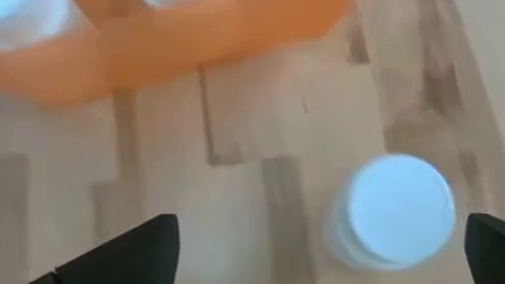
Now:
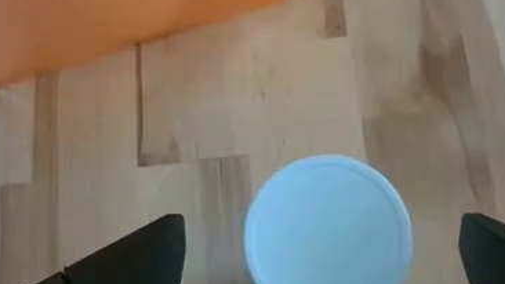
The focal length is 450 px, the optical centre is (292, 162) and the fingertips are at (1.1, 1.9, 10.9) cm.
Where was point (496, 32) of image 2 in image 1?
[478, 61]
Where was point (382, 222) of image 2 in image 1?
[432, 210]
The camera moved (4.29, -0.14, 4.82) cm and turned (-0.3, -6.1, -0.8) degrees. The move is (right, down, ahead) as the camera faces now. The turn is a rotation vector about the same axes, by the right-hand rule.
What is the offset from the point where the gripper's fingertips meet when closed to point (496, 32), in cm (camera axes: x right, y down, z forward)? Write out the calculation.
Same point in image 1: (478, 61)
Lens distortion: small
Without the rotation = (478, 61) rotated by (0.3, 6.1, 0.8) degrees = (539, 56)
Parallax in x = 539 - 496 = 43 px
Pixels from centre = 539 - 292 = 247 px
Depth = (focal length * move right - pixels from centre * move ahead) / parallax = (450 * 4.29 - 247 * 4.82) / 43 = (1930.5 - 1190.54) / 43 = 739.96 / 43 = 17.2 cm
Right of the camera = (x - centre x) * depth / focal length = (496 - 292) * 17.2 / 450 = 7.8 cm
Down from the camera = (y - centre y) * depth / focal length = (32 - 162) * 17.2 / 450 = -5.0 cm
Offset = (right, down, depth) - fingertips = (7.8, -5.0, 17.2) - (1.1, 1.9, 10.9) = (6.7, -6.9, 6.3) cm
Would closing now pinch that exact spot? no
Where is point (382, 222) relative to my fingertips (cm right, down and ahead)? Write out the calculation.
Same point in image 1: (432, 210)
Lens distortion: small
Without the rotation = (432, 210) rotated by (0.3, 6.1, 0.8) degrees = (486, 212)
Parallax in x = 486 - 382 = 104 px
Pixels from centre = 486 - 292 = 194 px
Depth = (focal length * move right - pixels from centre * move ahead) / parallax = (450 * 4.29 - 194 * 4.82) / 104 = (1930.5 - 935.08) / 104 = 995.42 / 104 = 9.6 cm
Right of the camera = (x - centre x) * depth / focal length = (382 - 292) * 9.6 / 450 = 1.9 cm
Down from the camera = (y - centre y) * depth / focal length = (222 - 162) * 9.6 / 450 = 1.3 cm
Offset = (right, down, depth) - fingertips = (1.9, 1.3, 9.6) - (1.1, 1.9, 10.9) = (0.8, -0.6, -1.3) cm
Would closing now pinch that exact spot? maybe
